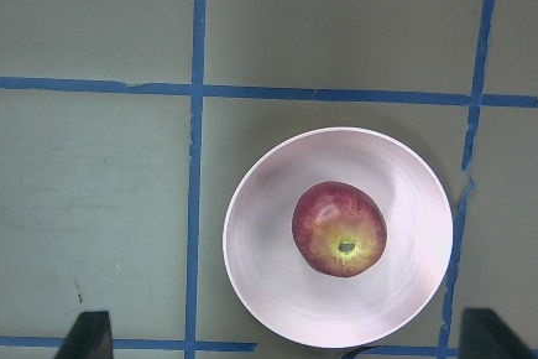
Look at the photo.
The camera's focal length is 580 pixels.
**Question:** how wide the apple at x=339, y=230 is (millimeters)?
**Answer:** 72

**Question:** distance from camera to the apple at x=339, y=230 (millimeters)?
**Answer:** 437

